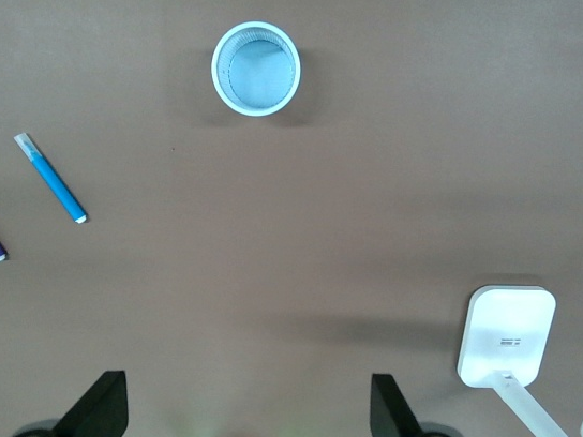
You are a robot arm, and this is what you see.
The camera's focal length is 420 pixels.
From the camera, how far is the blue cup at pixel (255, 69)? 20.1 inches
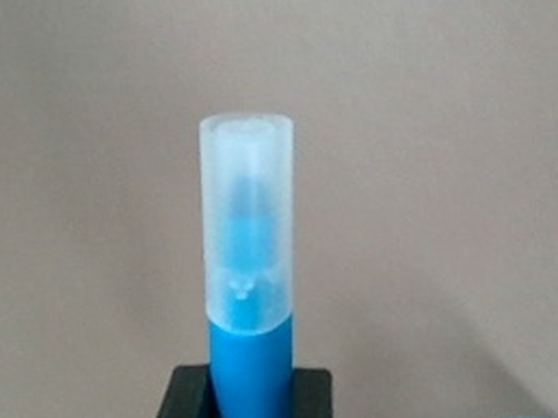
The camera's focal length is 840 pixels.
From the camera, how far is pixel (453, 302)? 13.4 inches
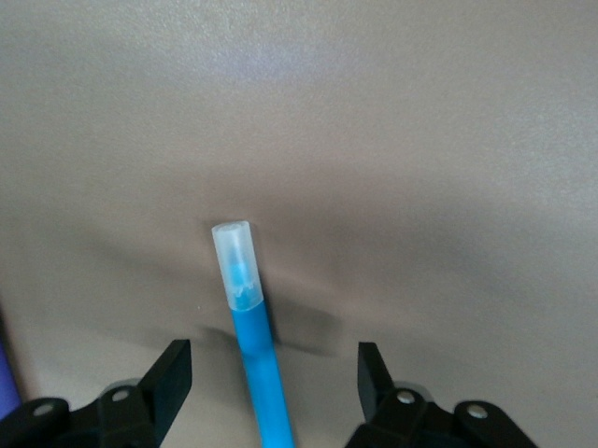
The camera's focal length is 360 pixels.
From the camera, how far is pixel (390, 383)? 4.7 inches
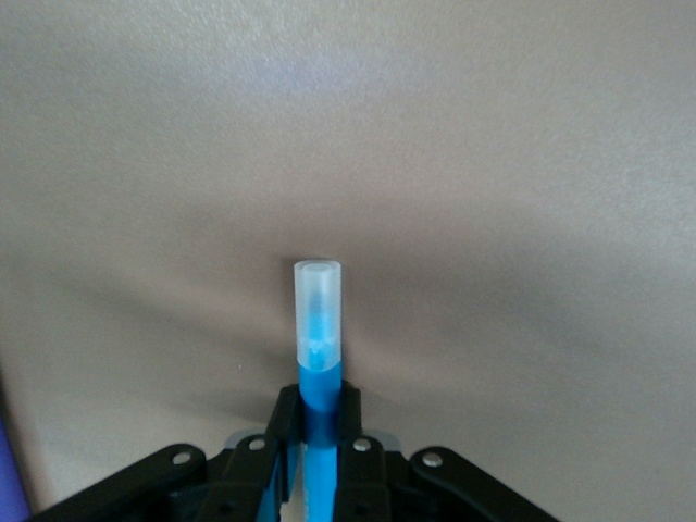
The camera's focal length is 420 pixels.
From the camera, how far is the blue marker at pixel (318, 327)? 5.4 inches
